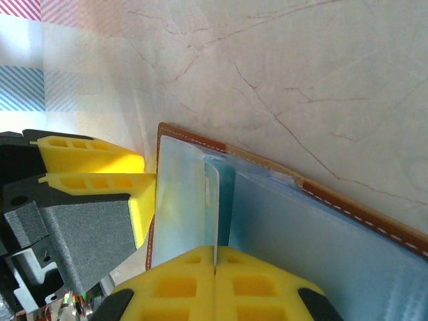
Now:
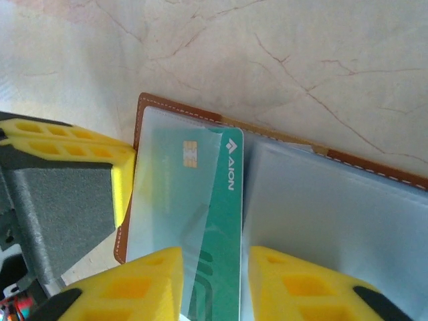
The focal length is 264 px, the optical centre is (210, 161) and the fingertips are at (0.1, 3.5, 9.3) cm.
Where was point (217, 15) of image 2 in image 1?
[205, 45]
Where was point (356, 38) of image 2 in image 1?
[312, 68]
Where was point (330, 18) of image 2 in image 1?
[290, 48]
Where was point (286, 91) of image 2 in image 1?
[259, 116]
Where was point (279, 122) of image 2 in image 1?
[255, 144]
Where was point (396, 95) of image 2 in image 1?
[346, 124]
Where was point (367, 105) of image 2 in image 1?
[323, 132]
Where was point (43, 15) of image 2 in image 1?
[88, 44]
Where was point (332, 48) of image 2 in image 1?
[293, 77]
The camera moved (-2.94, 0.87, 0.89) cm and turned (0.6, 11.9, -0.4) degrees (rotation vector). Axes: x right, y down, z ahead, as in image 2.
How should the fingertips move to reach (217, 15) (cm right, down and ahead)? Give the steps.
Same point in image 1: (205, 45)
Lens distortion: small
Corrected for the turn = (205, 45) rotated by (-0.6, -11.9, 0.4) degrees = (150, 45)
Disparity in x = 150 - 217 = -67 px
Pixels from centre = 150 - 210 = -60 px
Depth = (focal length * move right - pixels from centre * move ahead) / disparity = (264 * (-2.94) - (-60) * 0.89) / (-67) = (-776.16 - (-53.4)) / (-67) = -722.76 / (-67) = 10.8 cm
Right of the camera = (x - centre x) * depth / focal length = (217 - 210) * 10.8 / 264 = 0.3 cm
Down from the camera = (y - centre y) * depth / focal length = (15 - 161) * 10.8 / 264 = -6.0 cm
Offset = (right, down, depth) - fingertips = (0.3, -6.0, 10.8) - (0.1, 3.5, 9.3) = (0.2, -9.5, 1.5) cm
Between the fingers? no
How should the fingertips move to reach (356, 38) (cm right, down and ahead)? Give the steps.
Same point in image 1: (312, 68)
Lens distortion: small
Corrected for the turn = (312, 68) rotated by (-0.6, -11.9, 0.4) degrees = (253, 77)
Disparity in x = 253 - 356 = -103 px
Pixels from centre = 253 - 210 = 43 px
Depth = (focal length * move right - pixels from centre * move ahead) / disparity = (264 * (-2.94) - 43 * 0.89) / (-103) = (-776.16 - 38.27) / (-103) = -814.43 / (-103) = 7.9 cm
Right of the camera = (x - centre x) * depth / focal length = (356 - 210) * 7.9 / 264 = 4.4 cm
Down from the camera = (y - centre y) * depth / focal length = (38 - 161) * 7.9 / 264 = -3.7 cm
Offset = (right, down, depth) - fingertips = (4.4, -3.7, 7.9) - (0.1, 3.5, 9.3) = (4.3, -7.2, -1.4) cm
Between the fingers? no
